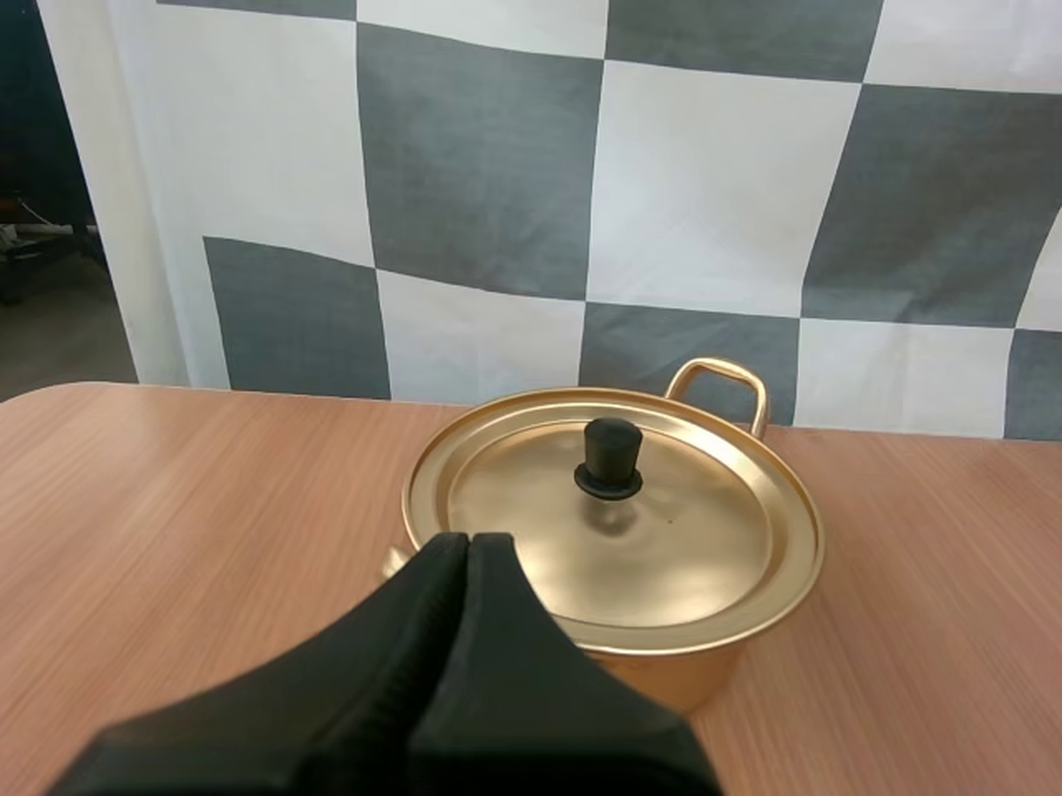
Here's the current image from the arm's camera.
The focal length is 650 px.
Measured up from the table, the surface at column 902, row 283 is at 100 millimeters.
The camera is 234 millimeters above the table.
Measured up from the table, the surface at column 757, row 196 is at 151 millimeters.
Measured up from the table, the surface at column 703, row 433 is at 69 millimeters.
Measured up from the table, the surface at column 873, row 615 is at 0 millimeters.
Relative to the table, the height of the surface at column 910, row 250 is 124 millimeters.
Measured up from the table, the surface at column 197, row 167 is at 139 millimeters.
